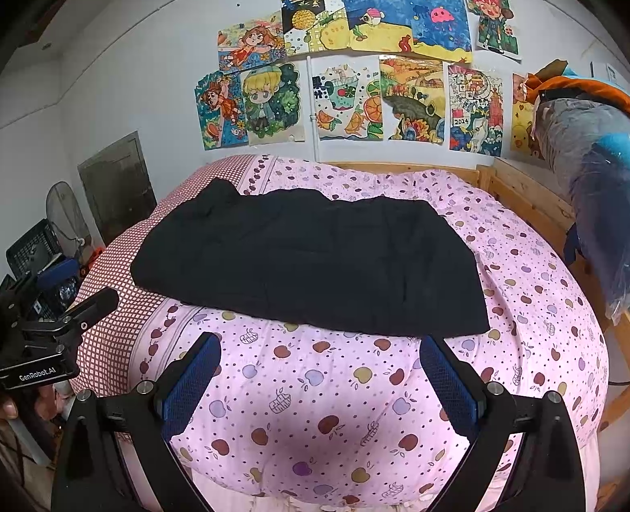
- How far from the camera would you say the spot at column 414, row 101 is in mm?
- 778 mm
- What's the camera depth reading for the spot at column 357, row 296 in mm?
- 280 mm
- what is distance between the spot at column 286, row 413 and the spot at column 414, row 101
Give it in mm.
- 1029 mm
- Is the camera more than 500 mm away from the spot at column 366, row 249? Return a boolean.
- False
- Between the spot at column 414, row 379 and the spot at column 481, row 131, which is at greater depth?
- The spot at column 481, row 131
